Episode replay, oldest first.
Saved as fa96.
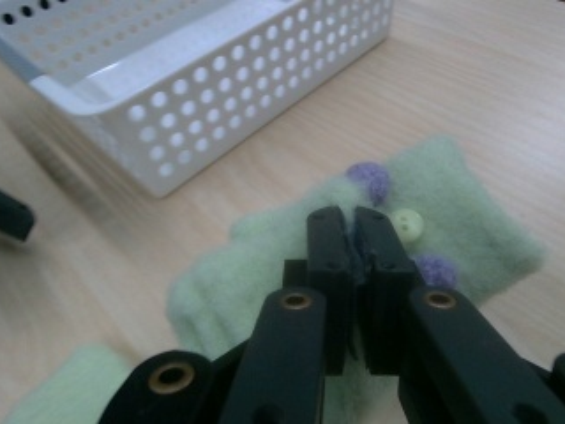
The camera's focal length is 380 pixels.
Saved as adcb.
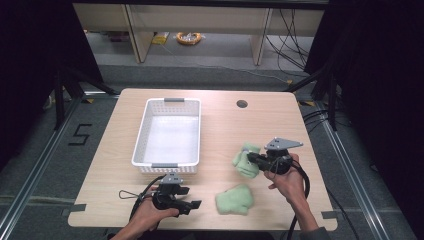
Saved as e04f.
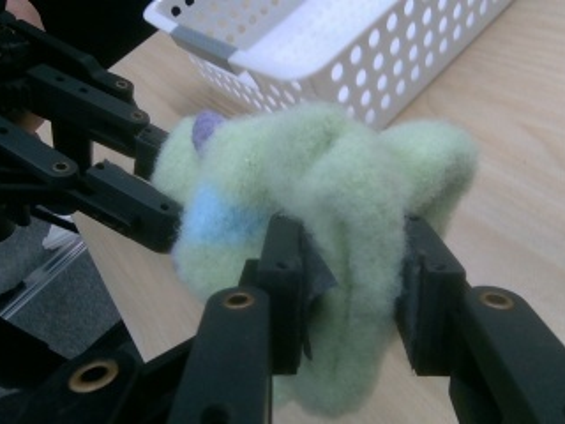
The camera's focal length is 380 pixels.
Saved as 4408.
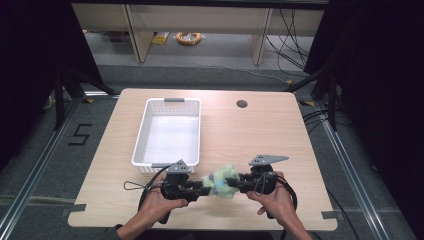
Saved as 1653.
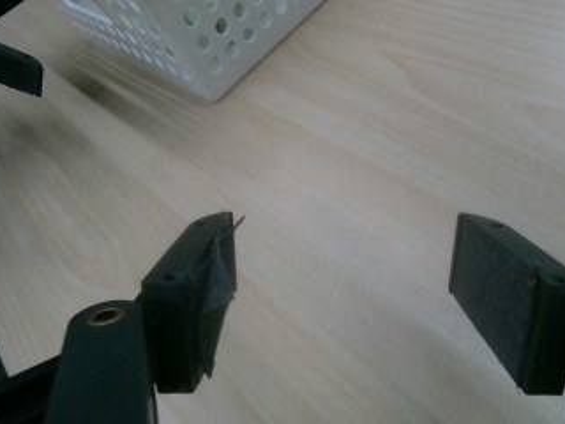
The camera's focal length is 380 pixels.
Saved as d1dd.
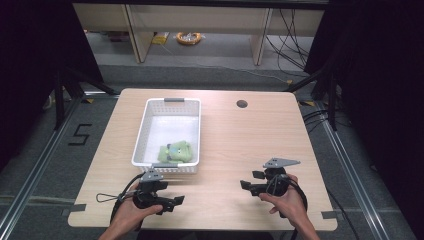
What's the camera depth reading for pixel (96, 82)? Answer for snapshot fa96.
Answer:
about 37 cm
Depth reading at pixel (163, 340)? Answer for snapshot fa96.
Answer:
about 21 cm
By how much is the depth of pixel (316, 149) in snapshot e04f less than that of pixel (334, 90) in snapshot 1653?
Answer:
13 cm
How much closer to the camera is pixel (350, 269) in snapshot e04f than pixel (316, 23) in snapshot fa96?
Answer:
19 cm
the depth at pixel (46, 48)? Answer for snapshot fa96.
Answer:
about 35 cm
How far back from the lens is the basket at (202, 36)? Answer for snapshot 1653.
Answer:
about 22 cm
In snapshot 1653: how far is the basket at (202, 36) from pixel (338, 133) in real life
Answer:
about 9 cm
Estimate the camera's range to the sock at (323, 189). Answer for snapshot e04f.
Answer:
about 8 cm
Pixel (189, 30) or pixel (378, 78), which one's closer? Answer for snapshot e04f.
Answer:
pixel (378, 78)
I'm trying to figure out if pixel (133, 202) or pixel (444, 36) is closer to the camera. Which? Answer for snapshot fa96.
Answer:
pixel (133, 202)
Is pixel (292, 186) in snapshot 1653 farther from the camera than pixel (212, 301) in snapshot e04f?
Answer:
yes
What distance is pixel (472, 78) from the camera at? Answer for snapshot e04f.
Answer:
about 24 cm
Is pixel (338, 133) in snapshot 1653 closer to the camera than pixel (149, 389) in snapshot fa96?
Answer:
no
